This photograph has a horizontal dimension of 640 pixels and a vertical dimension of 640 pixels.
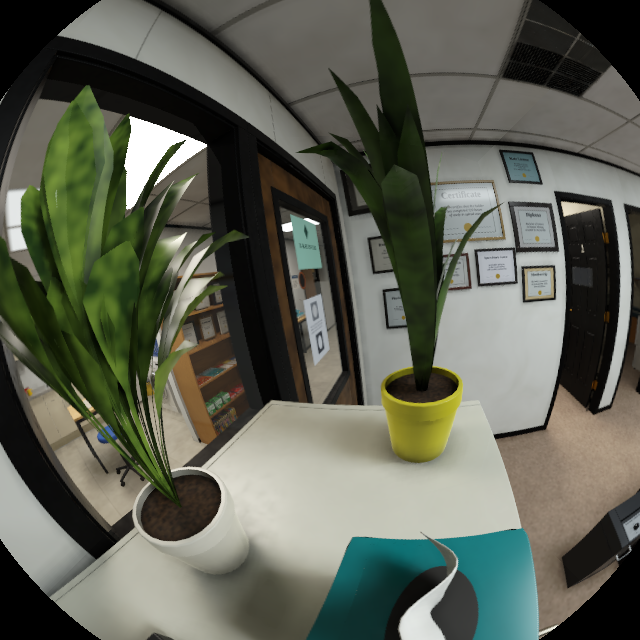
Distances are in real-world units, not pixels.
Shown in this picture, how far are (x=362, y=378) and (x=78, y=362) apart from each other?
1725 millimetres

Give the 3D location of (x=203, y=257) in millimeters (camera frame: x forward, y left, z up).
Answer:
(197, 110, 59)

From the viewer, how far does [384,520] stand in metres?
0.193

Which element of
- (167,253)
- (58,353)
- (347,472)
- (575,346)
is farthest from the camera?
(575,346)

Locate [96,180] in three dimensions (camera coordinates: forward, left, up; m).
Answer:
(0.091, 0.162, 0.101)

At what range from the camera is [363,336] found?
1.714 m

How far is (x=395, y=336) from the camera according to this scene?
163.1cm

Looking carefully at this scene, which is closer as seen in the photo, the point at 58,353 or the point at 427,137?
the point at 58,353

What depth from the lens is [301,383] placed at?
0.818 m

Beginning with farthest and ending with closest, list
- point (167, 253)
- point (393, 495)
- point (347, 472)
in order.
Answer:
point (347, 472) > point (393, 495) > point (167, 253)

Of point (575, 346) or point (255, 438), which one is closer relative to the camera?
point (255, 438)

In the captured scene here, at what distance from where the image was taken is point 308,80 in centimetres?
62.2

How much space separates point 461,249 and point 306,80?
1.059 meters

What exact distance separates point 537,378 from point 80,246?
7.617 feet

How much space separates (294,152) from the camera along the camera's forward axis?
84.7 centimetres

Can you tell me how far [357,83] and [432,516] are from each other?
1.372 metres

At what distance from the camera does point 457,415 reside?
350mm

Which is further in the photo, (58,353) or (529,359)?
(529,359)

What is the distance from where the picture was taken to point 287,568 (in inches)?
5.61

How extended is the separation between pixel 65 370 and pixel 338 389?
1190 mm

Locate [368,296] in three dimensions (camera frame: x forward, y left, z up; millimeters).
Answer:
(1634, -345, 167)

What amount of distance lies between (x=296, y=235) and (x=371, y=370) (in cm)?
122.7

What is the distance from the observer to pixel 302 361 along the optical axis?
83.3 cm
